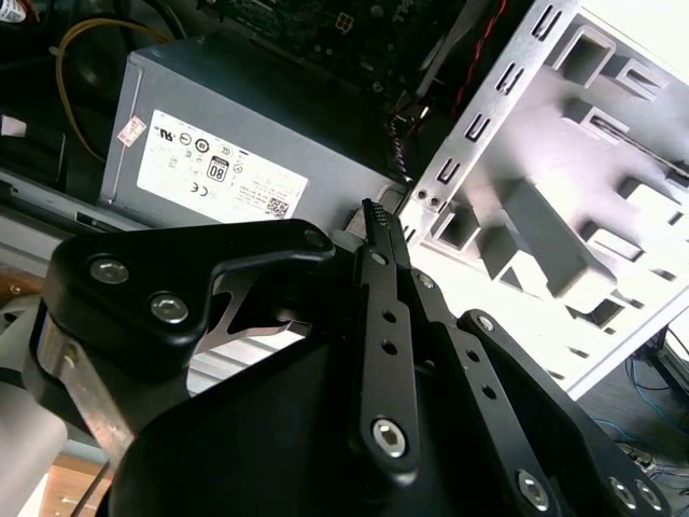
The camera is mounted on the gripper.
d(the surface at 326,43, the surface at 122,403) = 29 centimetres.
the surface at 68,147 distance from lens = 21 centimetres.
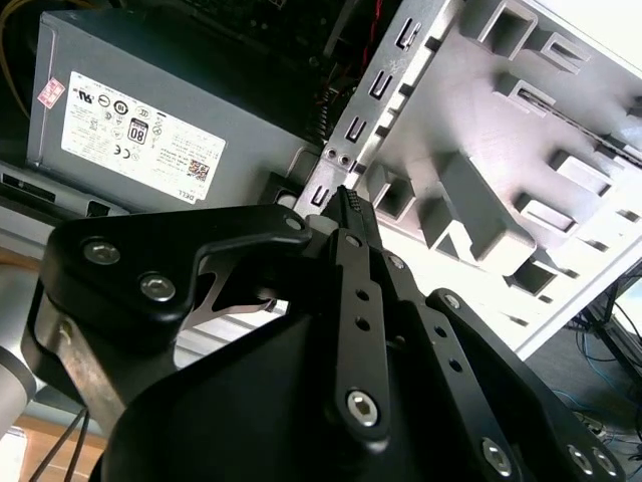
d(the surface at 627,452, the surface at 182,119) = 271 centimetres.
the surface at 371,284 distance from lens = 10 centimetres.
